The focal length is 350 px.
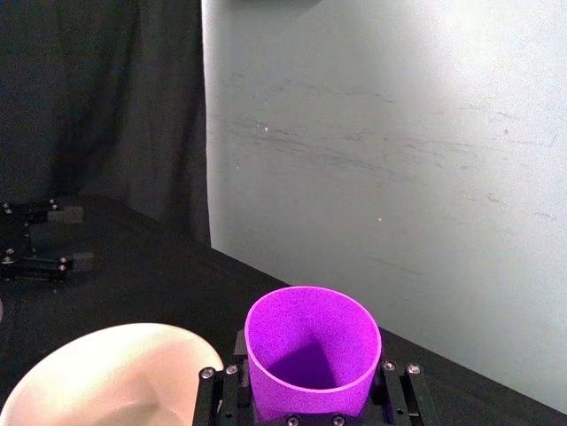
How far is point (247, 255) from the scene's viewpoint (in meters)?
1.000

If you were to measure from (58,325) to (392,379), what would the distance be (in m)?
0.423

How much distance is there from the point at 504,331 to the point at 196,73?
85.9cm

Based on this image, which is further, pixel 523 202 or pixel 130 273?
pixel 523 202

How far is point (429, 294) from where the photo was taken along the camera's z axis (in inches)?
27.87

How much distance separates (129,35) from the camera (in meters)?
0.806

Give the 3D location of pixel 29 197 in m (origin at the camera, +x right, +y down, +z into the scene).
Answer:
(-0.560, -0.035, 0.764)

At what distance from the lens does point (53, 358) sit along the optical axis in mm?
251

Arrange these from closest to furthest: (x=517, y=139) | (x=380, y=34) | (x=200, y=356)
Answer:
(x=200, y=356)
(x=517, y=139)
(x=380, y=34)

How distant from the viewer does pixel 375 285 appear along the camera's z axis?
2.544 feet

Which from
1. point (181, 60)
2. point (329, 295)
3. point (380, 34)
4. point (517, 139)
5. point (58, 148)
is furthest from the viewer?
point (181, 60)

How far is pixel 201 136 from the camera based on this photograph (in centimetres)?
88.2

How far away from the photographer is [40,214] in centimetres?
37.8

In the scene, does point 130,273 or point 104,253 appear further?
point 104,253

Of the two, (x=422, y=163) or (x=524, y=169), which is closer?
(x=524, y=169)

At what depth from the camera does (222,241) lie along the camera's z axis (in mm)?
1052

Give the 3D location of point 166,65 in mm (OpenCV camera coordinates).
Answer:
(-284, -362, 849)

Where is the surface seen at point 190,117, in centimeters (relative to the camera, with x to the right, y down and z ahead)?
(-23.1, -24.1, 87.4)

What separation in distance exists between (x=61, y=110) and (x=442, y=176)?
806mm

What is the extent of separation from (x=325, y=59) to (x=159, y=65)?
1.339ft

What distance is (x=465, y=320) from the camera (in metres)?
0.676

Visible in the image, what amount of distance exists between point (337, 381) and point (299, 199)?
2.285 feet

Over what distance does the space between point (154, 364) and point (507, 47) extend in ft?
2.164
